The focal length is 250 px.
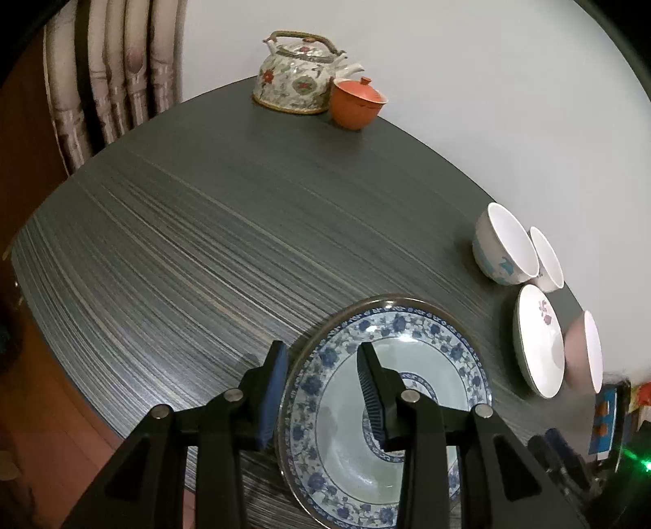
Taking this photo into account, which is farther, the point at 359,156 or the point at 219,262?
the point at 359,156

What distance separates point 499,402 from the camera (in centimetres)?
20.3

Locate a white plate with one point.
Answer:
(537, 342)

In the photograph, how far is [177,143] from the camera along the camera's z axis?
0.239 meters

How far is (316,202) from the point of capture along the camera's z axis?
250mm

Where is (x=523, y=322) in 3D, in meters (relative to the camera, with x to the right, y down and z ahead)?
(0.282, 0.061, 0.259)

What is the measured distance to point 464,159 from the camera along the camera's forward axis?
0.395 metres

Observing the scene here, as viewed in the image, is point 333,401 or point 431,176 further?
point 431,176

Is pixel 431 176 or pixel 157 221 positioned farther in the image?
pixel 431 176

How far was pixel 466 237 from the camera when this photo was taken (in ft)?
1.015

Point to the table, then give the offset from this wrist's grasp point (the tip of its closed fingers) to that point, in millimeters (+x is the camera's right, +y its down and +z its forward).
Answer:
(183, 228), offset (-120, -79, 62)

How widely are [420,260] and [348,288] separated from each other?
100mm

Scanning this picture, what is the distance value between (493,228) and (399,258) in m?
0.126

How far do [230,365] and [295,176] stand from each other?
8.09 inches

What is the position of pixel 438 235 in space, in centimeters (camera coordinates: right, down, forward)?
(14.7, -5.5, 28.8)

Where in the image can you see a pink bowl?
(586, 350)

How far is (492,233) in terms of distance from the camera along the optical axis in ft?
0.779

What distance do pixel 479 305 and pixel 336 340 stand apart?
0.672 ft

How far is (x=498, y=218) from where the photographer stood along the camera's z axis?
11.20 inches

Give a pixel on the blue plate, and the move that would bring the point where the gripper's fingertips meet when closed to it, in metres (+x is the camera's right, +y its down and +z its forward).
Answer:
(407, 326), offset (0.069, 0.003, 0.060)

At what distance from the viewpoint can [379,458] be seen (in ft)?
0.484
